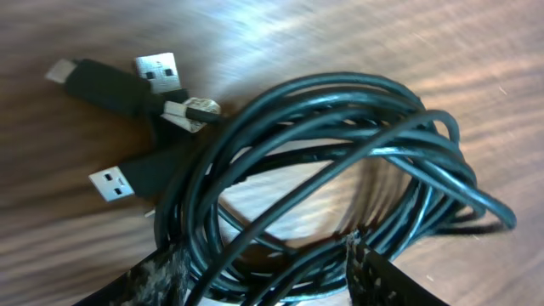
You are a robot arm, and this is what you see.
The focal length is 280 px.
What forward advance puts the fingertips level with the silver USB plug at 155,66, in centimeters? 2.6 cm
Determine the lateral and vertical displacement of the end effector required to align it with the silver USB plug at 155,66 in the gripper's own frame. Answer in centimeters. 3.9 cm to the left, then 5.8 cm up
